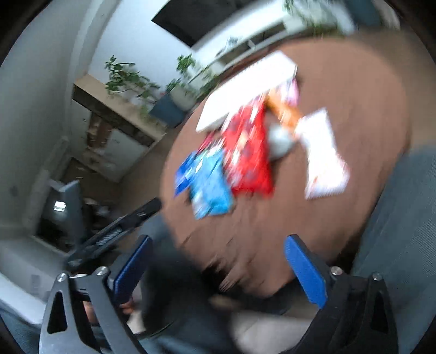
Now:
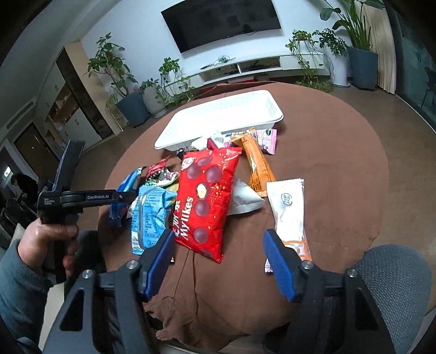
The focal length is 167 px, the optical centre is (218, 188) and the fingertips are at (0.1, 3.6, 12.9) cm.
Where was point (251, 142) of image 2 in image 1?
[275, 99]
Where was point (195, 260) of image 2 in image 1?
[252, 198]
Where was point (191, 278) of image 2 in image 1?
[251, 214]
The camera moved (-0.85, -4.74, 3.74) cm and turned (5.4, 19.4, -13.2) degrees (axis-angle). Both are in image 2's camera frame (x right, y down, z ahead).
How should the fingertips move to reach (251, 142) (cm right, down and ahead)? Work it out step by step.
Match in image 1: (275, 99)
Lens distortion: too large to triangulate
Estimated depth: about 23.6 cm
Right of the camera: about 4.9 cm
Down from the camera: about -6.9 cm
Offset = (right, down, depth) - fingertips = (4.9, -6.9, 23.6) - (0.1, 3.6, 12.9) = (4.8, -10.5, 10.7) cm
Between the fingers? no
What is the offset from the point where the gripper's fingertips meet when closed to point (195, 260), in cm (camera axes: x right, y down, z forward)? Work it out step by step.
Match in image 1: (252, 198)
Lens distortion: too large to triangulate
Estimated depth: about 18.4 cm
Right of the camera: about -2.8 cm
Down from the camera: about 8.5 cm
Offset = (right, down, depth) - fingertips = (-2.8, 8.5, 18.4) - (0.1, 3.6, 12.9) = (-2.9, 4.9, 5.5) cm
Between the fingers? no
